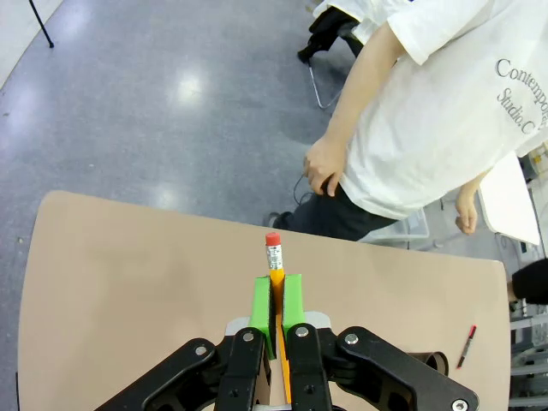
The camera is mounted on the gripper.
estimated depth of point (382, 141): 54.9 cm.
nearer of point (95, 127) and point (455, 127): Point (455, 127).
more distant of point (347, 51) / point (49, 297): Point (347, 51).
